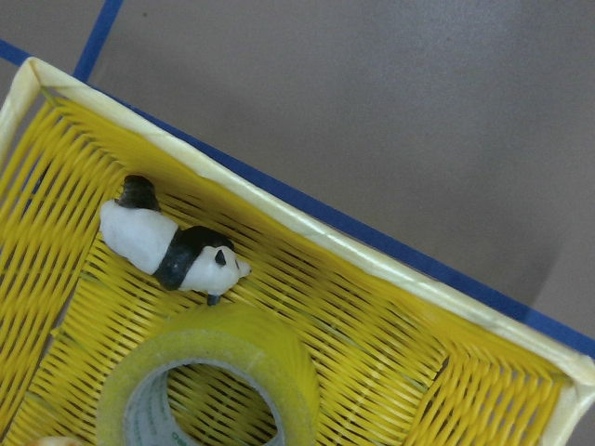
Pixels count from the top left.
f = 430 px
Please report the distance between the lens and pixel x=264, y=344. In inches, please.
8.4 inches
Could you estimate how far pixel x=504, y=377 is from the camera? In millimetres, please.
206 millimetres
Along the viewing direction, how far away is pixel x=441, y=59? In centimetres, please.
24.5 centimetres
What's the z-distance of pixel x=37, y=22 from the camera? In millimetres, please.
259 millimetres
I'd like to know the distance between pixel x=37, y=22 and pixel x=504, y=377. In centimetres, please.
32.8 centimetres
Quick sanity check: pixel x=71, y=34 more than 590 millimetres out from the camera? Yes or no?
no
